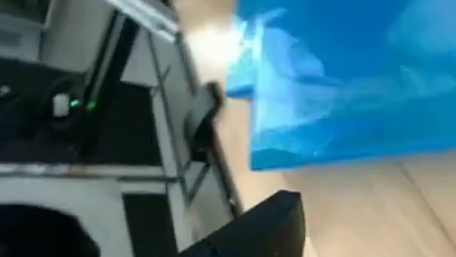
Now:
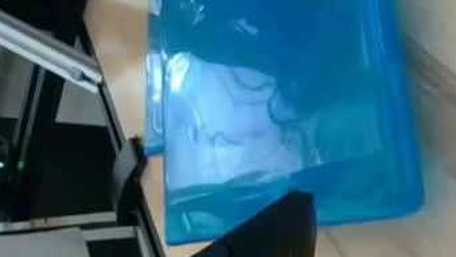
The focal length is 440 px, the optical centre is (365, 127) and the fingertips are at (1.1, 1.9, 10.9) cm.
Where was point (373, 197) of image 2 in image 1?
[452, 127]
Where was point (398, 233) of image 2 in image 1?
out of view
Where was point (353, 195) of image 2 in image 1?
[434, 125]
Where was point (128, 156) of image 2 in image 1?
[204, 99]
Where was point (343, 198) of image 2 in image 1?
[424, 128]
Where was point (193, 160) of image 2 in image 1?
[282, 96]
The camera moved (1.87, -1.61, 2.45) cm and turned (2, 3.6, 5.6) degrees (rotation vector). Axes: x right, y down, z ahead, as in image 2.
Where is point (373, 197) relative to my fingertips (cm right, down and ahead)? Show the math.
Same point in image 1: (452, 127)
Lens distortion: small
Corrected for the turn = (452, 127) rotated by (-2, -3.6, -5.6) degrees = (424, 135)
Disparity in y = 135 − 197 = -62 px
Pixels from centre = 135 − 127 = 8 px
Depth = (focal length × move down − pixels from centre × move ahead) ÷ disparity = (440 × (-1.61) − 8 × 2.45) ÷ (-62) = (-708.4 − 19.6) ÷ (-62) = -728 ÷ (-62) = 11.7 cm
Right of the camera = (x − centre x) × depth ÷ focal length = (373 − 365) × 11.7 ÷ 440 = 0.2 cm
Down from the camera = (y − centre y) × depth ÷ focal length = (197 − 127) × 11.7 ÷ 440 = 1.9 cm
Offset = (right, down, depth) − fingertips = (0.2, 1.9, 11.7) − (1.1, 1.9, 10.9) = (-0.9, 0.0, 0.8) cm
Would closing now pinch that exact spot? maybe
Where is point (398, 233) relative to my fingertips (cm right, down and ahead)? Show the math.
Same point in image 1: out of view, so can't triangulate
Depth by eye ≈ 13.4 cm
Right of the camera = (x − centre x) × depth ÷ focal length = (398 − 365) × 13.4 ÷ 440 = 1.0 cm
Down from the camera = (y − centre y) × depth ÷ focal length = (233 − 127) × 13.4 ÷ 440 = 3.2 cm
Offset = (right, down, depth) − fingertips = (1.0, 3.2, 13.4) − (1.1, 1.9, 10.9) = (-0.1, 1.3, 2.5) cm
Would closing now pinch that exact spot? no
